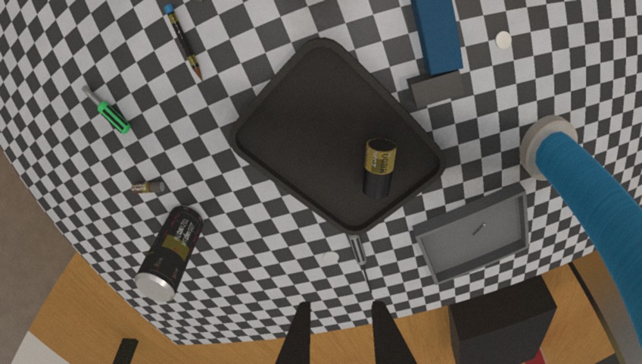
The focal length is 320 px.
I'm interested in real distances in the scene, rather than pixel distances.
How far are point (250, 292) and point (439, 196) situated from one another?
0.35 metres

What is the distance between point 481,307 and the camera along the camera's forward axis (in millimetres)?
1342

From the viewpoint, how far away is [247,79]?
0.32 meters

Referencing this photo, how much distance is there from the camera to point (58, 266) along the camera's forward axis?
3.925ft

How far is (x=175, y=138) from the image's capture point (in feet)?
1.19

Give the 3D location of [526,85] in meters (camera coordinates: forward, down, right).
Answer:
(0.310, -0.114, 0.243)

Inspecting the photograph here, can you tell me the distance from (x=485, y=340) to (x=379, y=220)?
4.339 ft

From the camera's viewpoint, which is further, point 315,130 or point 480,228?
point 480,228

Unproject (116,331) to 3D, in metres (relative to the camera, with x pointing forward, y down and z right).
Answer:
(1.959, 1.173, -1.609)

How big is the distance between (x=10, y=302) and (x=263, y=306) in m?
1.35

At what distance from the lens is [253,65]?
313 millimetres

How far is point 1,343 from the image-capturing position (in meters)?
0.73

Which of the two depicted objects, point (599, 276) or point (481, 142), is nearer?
point (481, 142)

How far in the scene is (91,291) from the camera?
5.449ft

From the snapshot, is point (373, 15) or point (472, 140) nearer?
point (373, 15)

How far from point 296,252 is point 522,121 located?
0.36 metres

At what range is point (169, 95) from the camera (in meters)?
0.33
